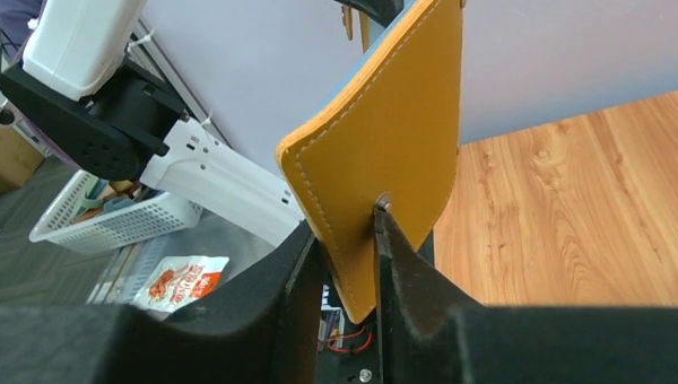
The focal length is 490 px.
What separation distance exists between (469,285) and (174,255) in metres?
0.53

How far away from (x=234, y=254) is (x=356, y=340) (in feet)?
0.98

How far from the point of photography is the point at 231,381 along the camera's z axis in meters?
0.06

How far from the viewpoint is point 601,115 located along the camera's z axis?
0.68 m

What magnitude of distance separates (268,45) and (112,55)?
1.212 feet

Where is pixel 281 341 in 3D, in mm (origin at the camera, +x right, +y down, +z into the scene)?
(-9, 24, 81)

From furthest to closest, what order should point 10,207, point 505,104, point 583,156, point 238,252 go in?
point 10,207 > point 238,252 > point 505,104 > point 583,156

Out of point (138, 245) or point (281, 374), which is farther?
point (138, 245)

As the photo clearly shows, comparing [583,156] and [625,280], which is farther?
[583,156]

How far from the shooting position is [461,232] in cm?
64.6

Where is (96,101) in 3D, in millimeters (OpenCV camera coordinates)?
(-201, -76, 413)

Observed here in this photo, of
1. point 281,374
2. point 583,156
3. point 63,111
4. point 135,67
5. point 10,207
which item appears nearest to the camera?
point 281,374

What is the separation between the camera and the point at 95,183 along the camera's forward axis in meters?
0.99

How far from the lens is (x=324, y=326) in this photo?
62.3 centimetres

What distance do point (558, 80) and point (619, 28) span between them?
0.349 ft

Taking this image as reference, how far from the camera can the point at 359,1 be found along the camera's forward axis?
0.19 metres

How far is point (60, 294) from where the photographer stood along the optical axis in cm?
251.1

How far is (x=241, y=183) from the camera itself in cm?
47.4

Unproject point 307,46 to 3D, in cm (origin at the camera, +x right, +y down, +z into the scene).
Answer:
(-4.5, -21.7, 71.8)

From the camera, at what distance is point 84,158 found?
0.43 m

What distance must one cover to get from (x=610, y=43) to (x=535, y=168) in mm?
208

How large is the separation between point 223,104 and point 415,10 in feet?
2.38
